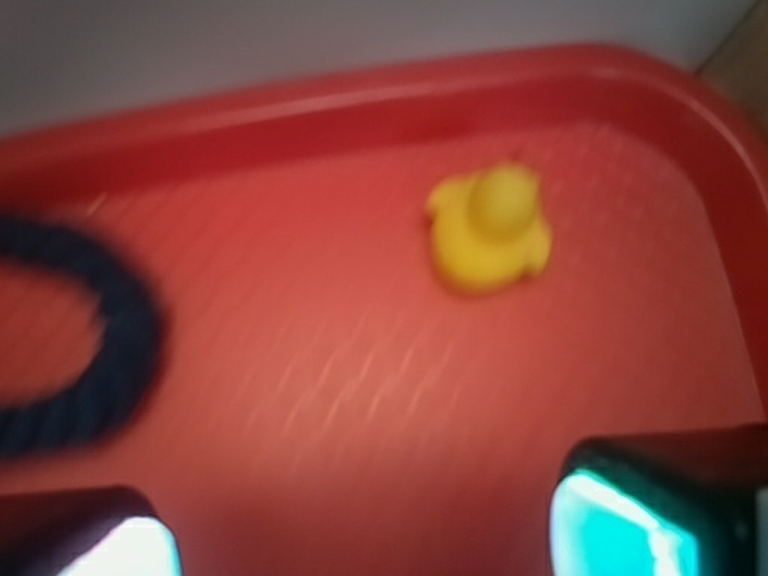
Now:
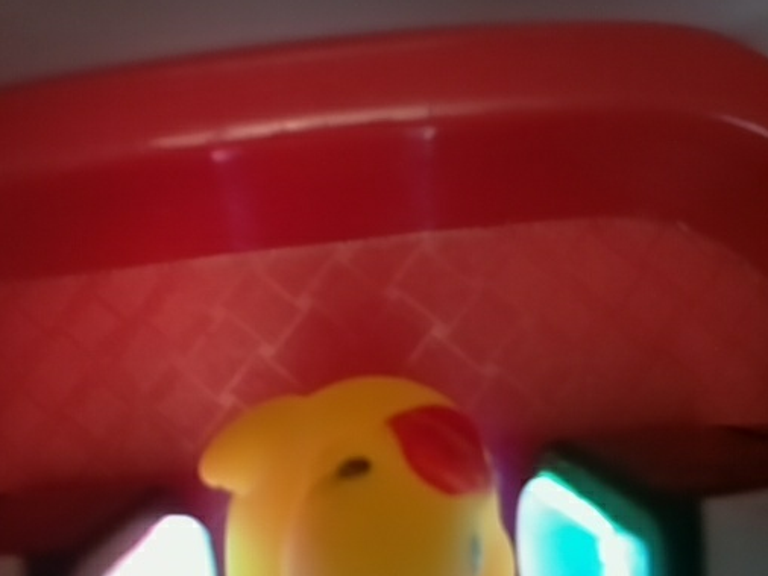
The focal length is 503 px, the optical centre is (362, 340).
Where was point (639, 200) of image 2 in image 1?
[564, 125]
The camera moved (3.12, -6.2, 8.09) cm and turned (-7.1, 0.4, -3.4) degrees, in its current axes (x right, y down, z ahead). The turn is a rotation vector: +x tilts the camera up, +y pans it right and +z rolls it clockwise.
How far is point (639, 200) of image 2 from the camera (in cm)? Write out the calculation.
Same point in image 1: (564, 125)
Lens distortion: too large to triangulate
Depth by eye ≈ 5.8 cm
